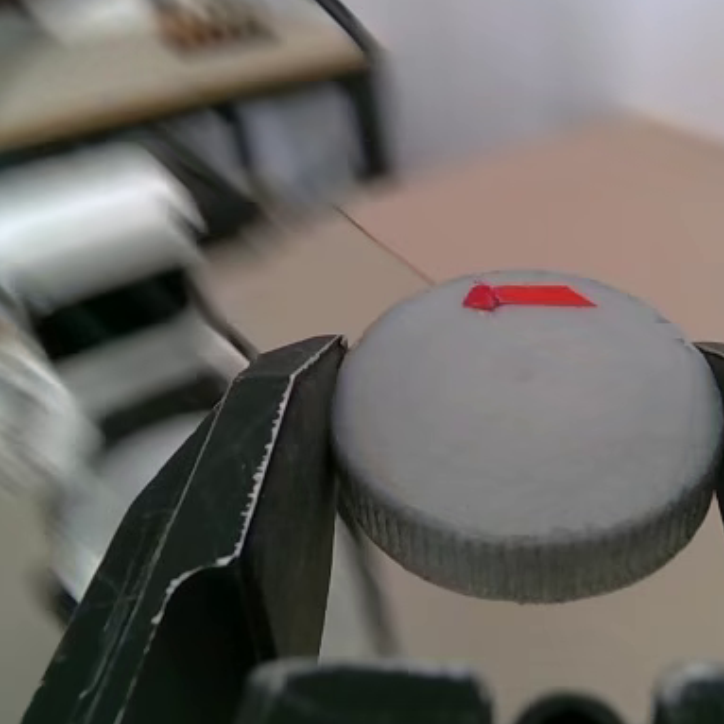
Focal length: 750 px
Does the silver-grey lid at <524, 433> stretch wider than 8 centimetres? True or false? False.
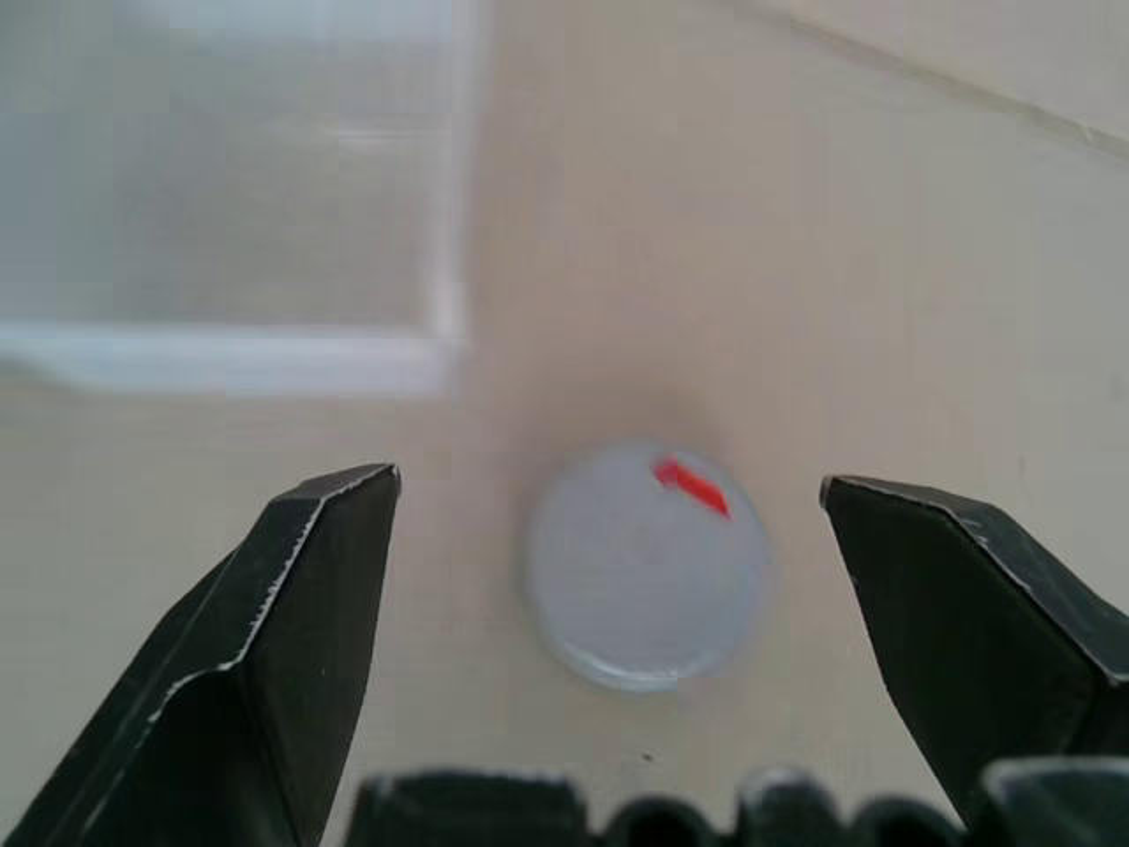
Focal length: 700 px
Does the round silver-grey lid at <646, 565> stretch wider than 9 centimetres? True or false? False.
